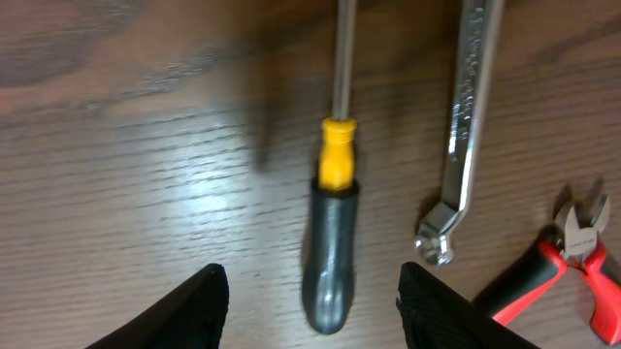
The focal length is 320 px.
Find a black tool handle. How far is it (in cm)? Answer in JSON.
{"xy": [328, 270], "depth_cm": 12.2}
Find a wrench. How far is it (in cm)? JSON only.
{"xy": [473, 28], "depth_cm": 9.1}
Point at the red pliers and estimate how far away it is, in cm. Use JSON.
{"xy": [572, 248], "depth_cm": 13.3}
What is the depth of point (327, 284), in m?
0.125
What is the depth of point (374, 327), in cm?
16.8
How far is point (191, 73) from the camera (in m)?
0.101
